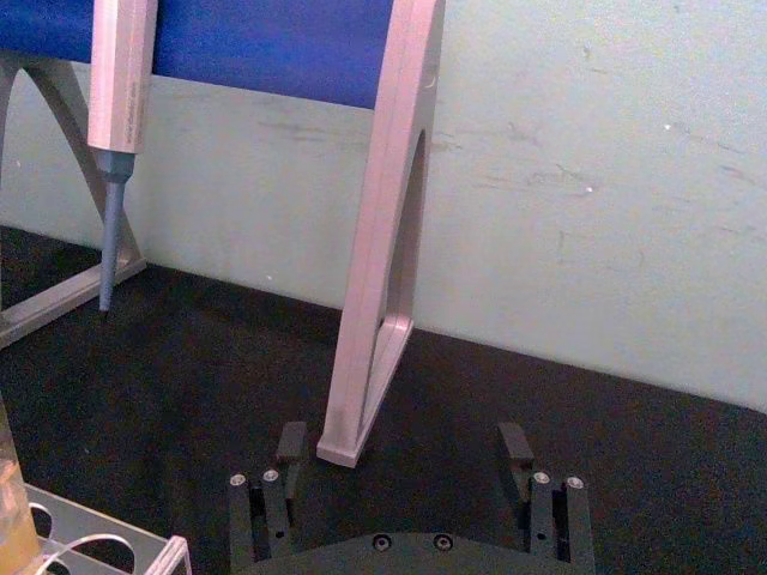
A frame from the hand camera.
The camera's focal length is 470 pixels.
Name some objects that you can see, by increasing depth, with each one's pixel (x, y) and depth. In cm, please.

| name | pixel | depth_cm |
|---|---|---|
| white pipette | [124, 36] | 24.4 |
| pipette stand | [56, 80] | 34.5 |

